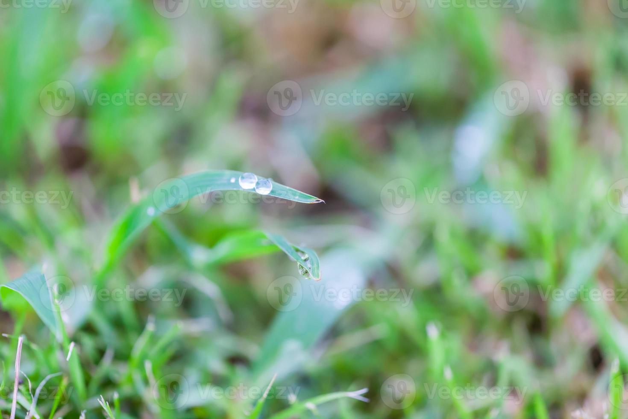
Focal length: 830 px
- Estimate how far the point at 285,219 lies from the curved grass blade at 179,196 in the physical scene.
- 6.6 cm or so.
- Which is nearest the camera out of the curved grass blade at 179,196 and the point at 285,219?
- the curved grass blade at 179,196
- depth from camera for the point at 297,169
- The depth is 24.6 cm.
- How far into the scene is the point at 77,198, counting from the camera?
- The depth is 22.5 cm.
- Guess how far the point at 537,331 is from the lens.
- That's 20.2 cm.
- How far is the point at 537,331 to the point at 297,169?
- 8.5 cm or so.
